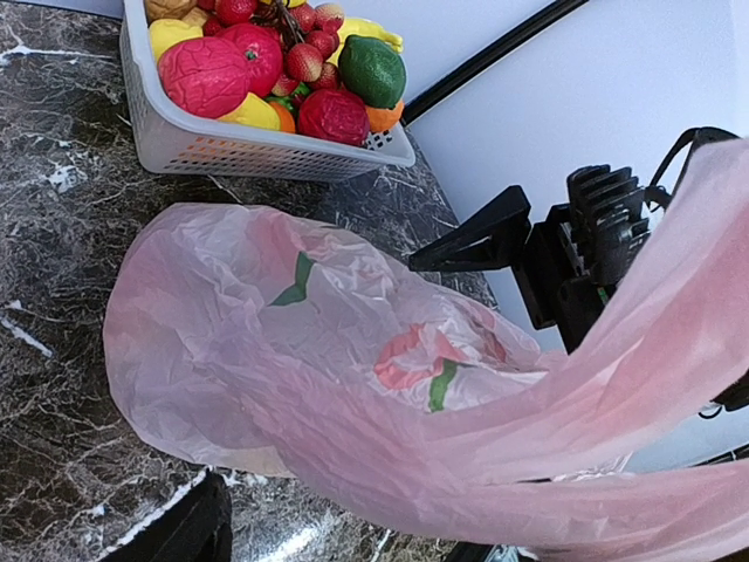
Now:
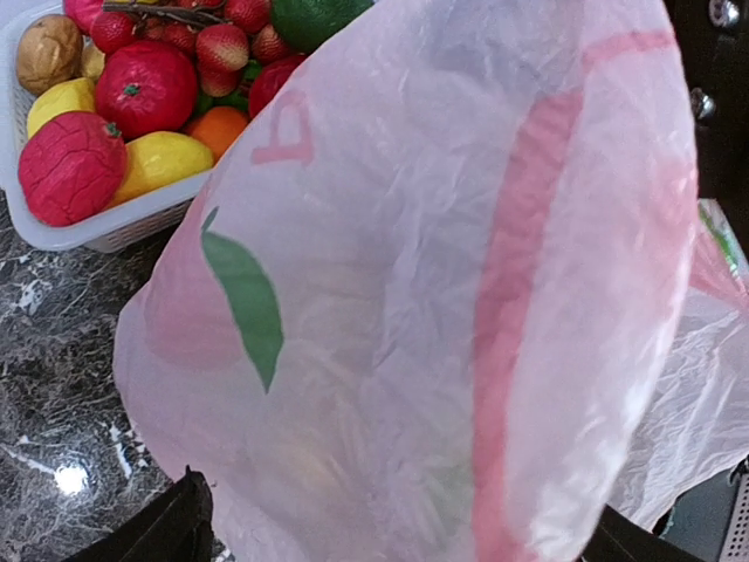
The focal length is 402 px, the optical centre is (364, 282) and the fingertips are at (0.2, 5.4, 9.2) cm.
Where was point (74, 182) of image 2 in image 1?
[225, 86]
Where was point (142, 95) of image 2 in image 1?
[255, 62]
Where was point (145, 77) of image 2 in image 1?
[263, 53]
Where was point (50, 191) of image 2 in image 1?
[206, 82]
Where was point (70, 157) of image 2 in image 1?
[233, 68]
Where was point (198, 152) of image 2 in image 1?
[276, 121]
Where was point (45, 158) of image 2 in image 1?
[212, 58]
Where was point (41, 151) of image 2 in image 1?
[210, 52]
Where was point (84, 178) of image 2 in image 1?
[232, 88]
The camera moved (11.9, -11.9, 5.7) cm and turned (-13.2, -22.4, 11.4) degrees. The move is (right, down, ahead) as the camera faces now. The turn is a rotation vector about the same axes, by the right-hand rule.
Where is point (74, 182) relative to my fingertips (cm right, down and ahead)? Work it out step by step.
Same point in image 1: (225, 86)
Lens distortion: too large to triangulate
Depth by eye ≈ 16.6 cm
Right of the camera ≈ -15.0 cm
Down from the camera ≈ -5.2 cm
From the fingertips = (right, down, depth) − fingertips = (-15.0, -5.2, 16.6) − (0.2, 5.4, 9.2) = (-15.2, -10.6, 7.4) cm
If I closed now, would that point be between the fingertips? no
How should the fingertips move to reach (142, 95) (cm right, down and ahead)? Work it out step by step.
Same point in image 1: (255, 62)
Lens distortion: too large to triangulate
Depth by eye ≈ 20.9 cm
Right of the camera ≈ -14.1 cm
Down from the camera ≈ -11.8 cm
From the fingertips = (right, down, depth) − fingertips = (-14.1, -11.8, 20.9) − (0.2, 5.4, 9.2) = (-14.3, -17.2, 11.7) cm
If I closed now, would that point be between the fingertips? no
